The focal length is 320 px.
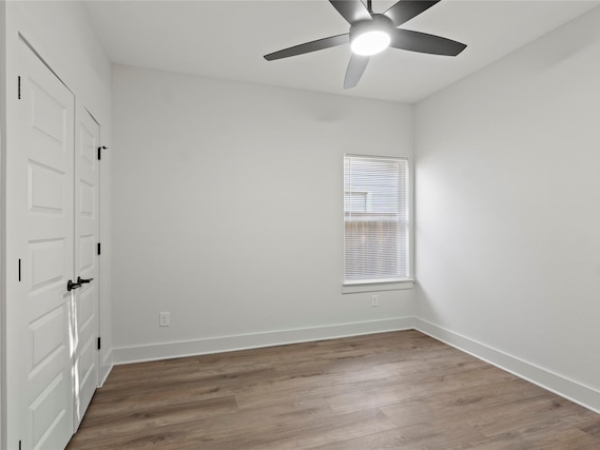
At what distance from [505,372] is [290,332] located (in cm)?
205

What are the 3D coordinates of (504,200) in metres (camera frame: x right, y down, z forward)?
(1.87, -0.22, 2.97)

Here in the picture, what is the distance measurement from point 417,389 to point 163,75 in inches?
144

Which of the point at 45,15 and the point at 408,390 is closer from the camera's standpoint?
the point at 45,15

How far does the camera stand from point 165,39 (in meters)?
2.57

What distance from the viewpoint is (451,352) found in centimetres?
332

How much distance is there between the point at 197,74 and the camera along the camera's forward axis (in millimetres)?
3174

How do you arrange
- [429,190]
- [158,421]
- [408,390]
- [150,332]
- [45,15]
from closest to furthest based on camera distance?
1. [45,15]
2. [158,421]
3. [408,390]
4. [150,332]
5. [429,190]

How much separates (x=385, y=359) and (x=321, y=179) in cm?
202

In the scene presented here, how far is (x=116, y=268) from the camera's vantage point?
2.95 meters

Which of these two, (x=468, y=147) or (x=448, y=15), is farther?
(x=468, y=147)

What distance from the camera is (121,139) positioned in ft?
9.71

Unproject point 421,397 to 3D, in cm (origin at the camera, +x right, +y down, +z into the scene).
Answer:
(92, 132, 245)

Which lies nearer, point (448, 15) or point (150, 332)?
point (448, 15)

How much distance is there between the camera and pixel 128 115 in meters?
2.98

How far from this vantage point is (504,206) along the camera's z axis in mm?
2967

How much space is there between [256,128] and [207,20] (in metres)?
1.19

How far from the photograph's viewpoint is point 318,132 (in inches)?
144

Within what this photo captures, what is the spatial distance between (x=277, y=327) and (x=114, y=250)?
184 cm

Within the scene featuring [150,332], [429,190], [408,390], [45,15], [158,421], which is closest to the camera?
[45,15]

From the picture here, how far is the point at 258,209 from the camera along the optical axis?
11.2 feet

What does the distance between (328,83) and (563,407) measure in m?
3.46

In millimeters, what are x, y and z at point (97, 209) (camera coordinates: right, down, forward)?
(-1622, -127, 2468)
